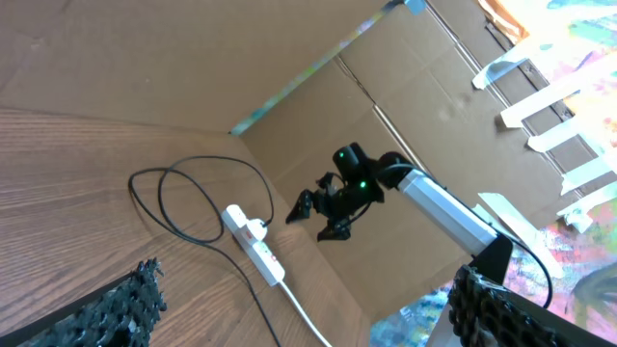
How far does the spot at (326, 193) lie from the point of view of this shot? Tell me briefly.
About 70.3 centimetres from the camera.
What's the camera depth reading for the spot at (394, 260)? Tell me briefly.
102.4 centimetres from the camera.
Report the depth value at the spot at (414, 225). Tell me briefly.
Approximately 100.0 centimetres.
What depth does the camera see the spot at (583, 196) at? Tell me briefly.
About 89.3 centimetres from the camera.
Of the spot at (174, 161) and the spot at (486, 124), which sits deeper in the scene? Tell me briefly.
Farther: the spot at (486, 124)
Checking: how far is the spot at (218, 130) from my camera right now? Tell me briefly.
The depth is 99.3 centimetres.
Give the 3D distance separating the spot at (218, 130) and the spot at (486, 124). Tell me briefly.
Straight line: 82.3 centimetres.
